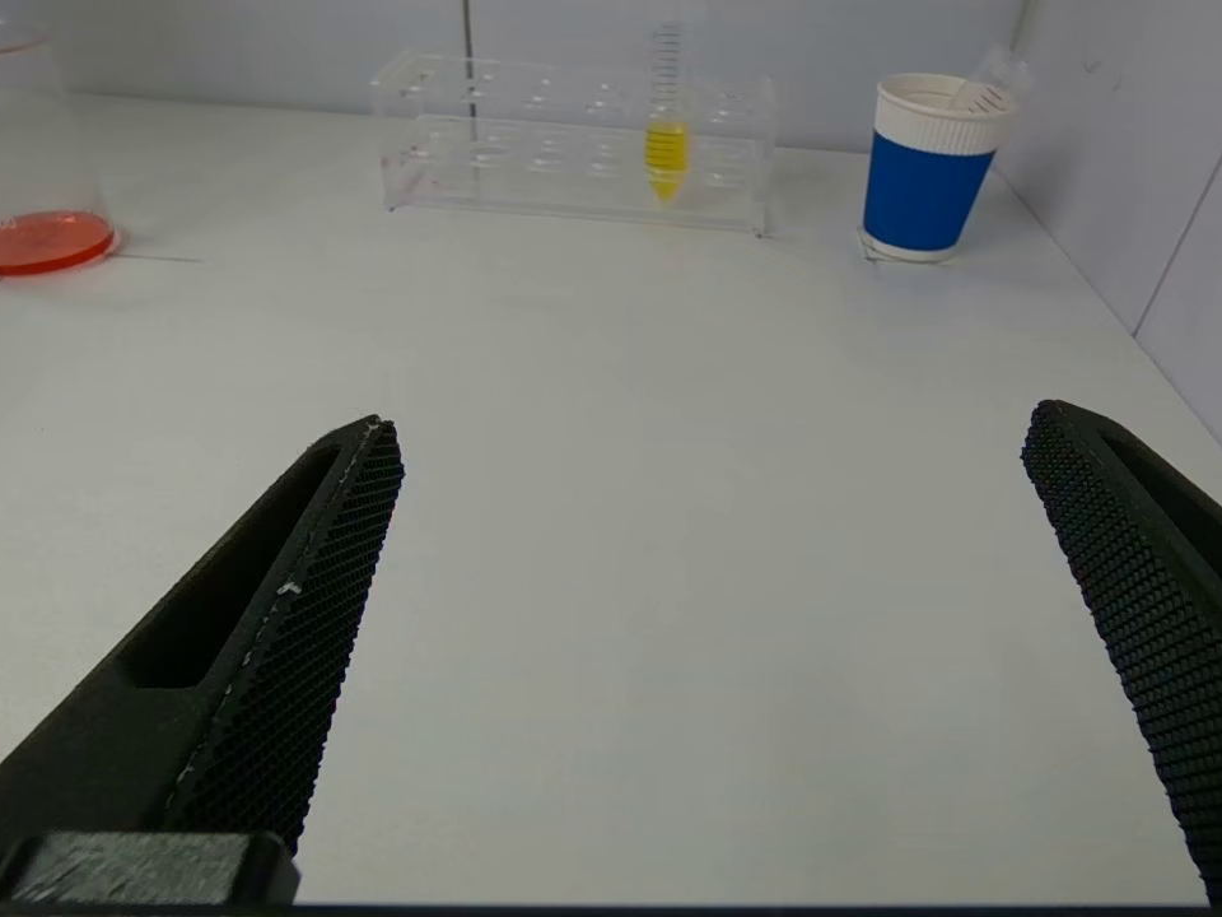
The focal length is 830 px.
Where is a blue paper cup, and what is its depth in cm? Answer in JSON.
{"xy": [933, 148], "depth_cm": 45.1}
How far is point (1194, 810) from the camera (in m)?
0.081
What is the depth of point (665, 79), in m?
0.587
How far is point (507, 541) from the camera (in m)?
0.295
